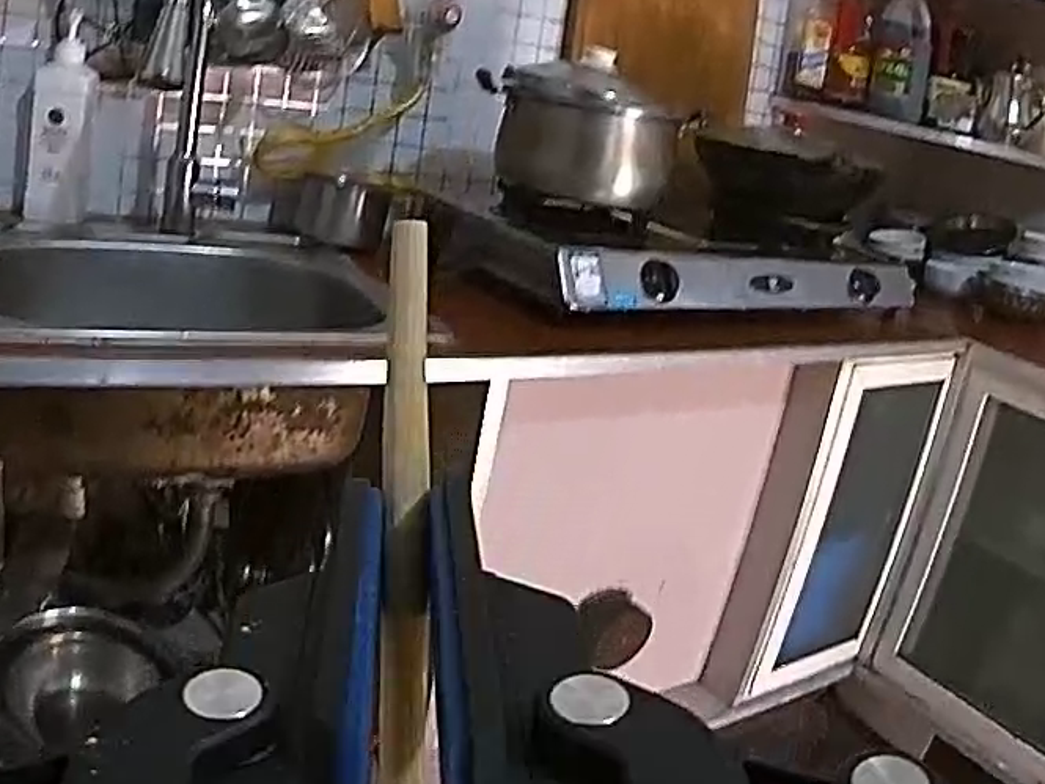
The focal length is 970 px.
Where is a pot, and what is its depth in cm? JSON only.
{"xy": [580, 132], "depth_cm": 119.2}
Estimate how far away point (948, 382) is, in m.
1.39
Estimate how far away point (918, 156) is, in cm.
195.5
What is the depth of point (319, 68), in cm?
136.2
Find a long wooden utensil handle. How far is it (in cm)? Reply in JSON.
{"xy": [406, 359], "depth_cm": 13.8}
